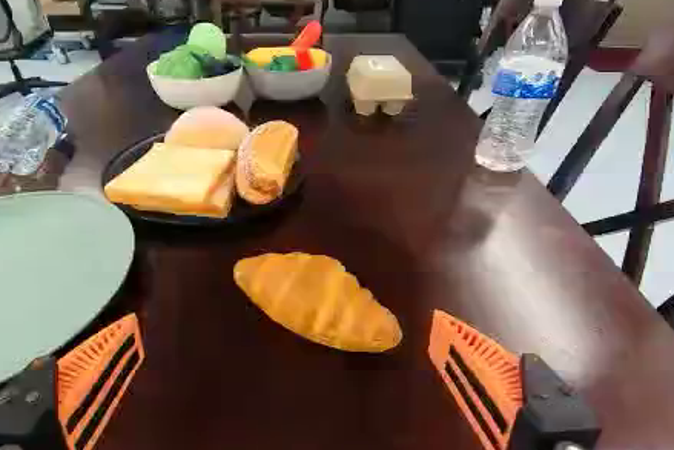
[request] How far should the jaws open to grab the orange-brown croissant? Use a full sentence.
[reply] The real width of the orange-brown croissant is roughly 0.063 meters.
[request] how big is the orange-brown croissant lengthwise
Use a full sentence.
[reply] The actual length of the orange-brown croissant is close to 0.138 meters.
[request] Who's closer to the camera, the orange-brown croissant or the black plate? Use a full sentence.
[reply] Of the orange-brown croissant and the black plate, the shallower in depth is the orange-brown croissant.
[request] Find which of the small beige carton and the table lies farther from the camera. Use a full sentence.
[reply] Comparing the table and the small beige carton, the more distant object is the small beige carton.
[request] what depth is the upright bottle at
Use a full sentence.
[reply] Relative to the camera, the upright bottle sits at a depth of 0.410 meters.
